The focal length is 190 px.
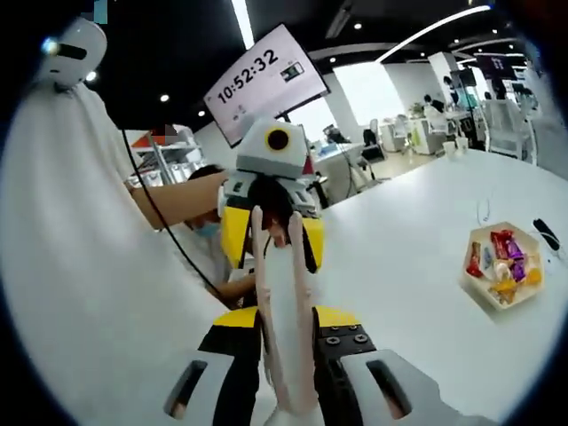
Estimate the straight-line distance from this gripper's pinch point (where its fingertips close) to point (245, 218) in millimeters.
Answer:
70

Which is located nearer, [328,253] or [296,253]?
[296,253]

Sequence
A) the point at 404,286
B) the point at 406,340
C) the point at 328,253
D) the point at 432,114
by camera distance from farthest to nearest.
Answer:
the point at 432,114
the point at 328,253
the point at 404,286
the point at 406,340

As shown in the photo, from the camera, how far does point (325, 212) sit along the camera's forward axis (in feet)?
2.349

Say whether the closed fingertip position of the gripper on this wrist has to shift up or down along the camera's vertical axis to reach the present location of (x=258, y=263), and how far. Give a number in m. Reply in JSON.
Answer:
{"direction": "up", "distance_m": 0.028}

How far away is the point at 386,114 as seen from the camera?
13.216 feet

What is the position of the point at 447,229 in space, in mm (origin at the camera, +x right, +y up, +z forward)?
(382, -21, 327)

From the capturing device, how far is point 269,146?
0.631 feet

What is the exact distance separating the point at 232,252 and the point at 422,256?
374 mm

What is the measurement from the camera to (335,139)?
4.109 m

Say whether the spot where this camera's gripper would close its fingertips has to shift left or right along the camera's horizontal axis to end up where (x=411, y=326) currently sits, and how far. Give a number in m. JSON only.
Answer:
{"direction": "right", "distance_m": 0.179}

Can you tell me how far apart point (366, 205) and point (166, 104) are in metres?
4.108

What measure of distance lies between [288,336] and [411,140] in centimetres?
436.9

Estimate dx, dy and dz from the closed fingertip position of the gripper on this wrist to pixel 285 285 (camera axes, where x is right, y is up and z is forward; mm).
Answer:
(-16, -103, 313)

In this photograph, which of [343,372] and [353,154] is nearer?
[343,372]

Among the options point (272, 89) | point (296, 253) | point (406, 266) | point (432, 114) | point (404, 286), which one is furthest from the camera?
point (432, 114)

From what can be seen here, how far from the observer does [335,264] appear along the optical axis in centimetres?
42.7

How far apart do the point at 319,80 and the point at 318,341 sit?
72.3 centimetres

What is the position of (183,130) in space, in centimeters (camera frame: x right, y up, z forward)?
(-185.0, 161.1, 269.5)

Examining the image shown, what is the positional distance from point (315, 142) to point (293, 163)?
2.697 meters

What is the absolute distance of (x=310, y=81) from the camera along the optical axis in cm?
54.1

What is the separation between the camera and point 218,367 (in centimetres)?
4.7

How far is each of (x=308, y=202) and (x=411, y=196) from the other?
1.749 ft

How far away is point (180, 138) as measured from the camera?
8.826 ft

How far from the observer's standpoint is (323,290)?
0.371 metres

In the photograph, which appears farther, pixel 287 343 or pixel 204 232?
pixel 204 232

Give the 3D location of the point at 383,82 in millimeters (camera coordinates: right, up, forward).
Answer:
(2706, 3856, 3692)
